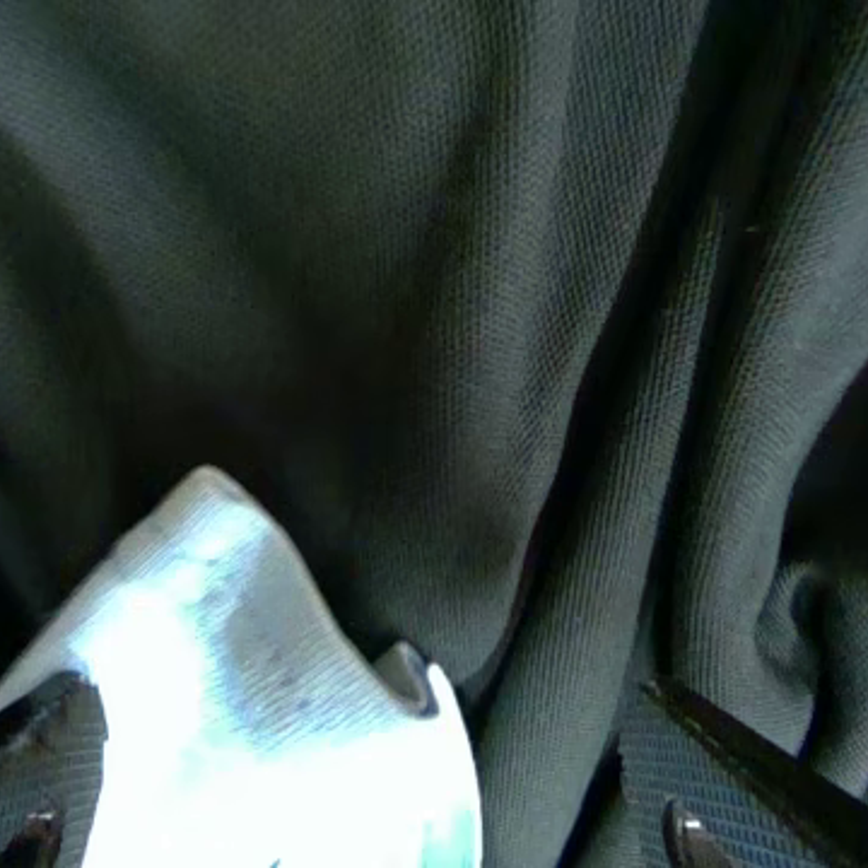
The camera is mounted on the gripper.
To point my fingers straight at the fabric located at <618, 292>, up or down in my image?
=> up
Report the depth value at the fabric located at <618, 292>. Give it in centimetres. Just the number.
=> 10.5
How far should the hand move laterally to line up with the fabric located at <618, 292>? Give it in centimetres. Just the number. Use signs: + is left.
=> -3.4
